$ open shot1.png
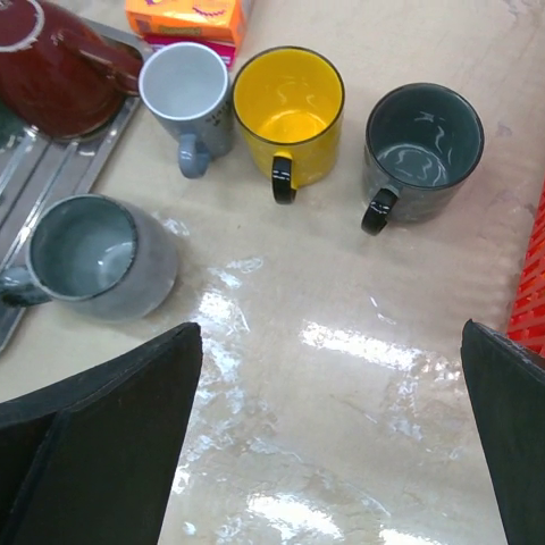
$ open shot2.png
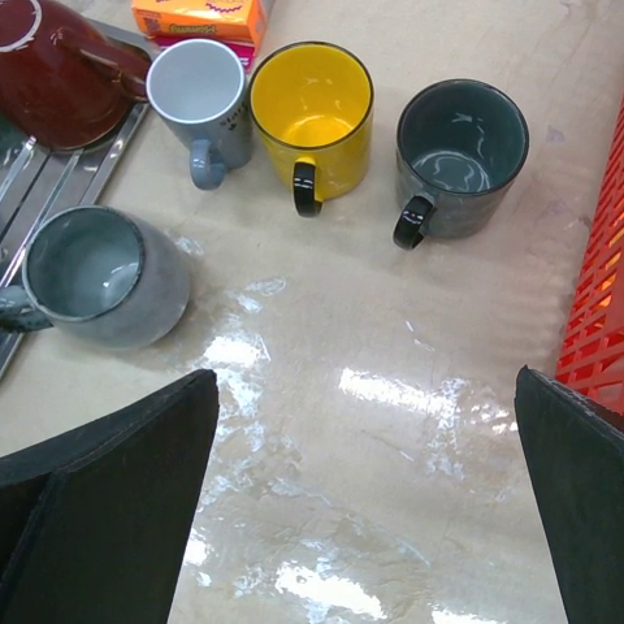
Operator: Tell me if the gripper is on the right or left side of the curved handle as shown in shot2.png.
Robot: Left
